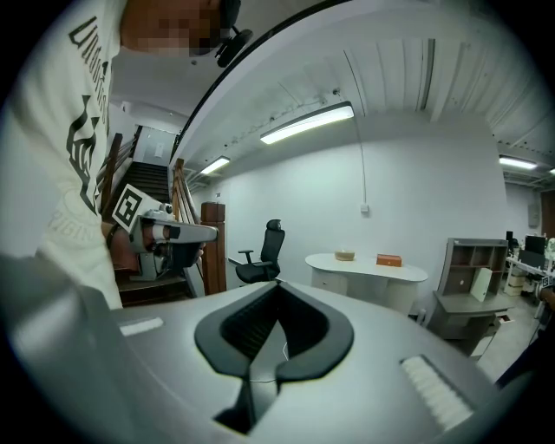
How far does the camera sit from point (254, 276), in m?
~1.540 m
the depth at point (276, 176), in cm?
~230.3 cm
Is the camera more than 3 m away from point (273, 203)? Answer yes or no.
No
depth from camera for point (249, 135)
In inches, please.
~81.9 in
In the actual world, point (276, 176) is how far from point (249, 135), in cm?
~89.1 cm
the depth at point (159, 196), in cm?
~267.2 cm
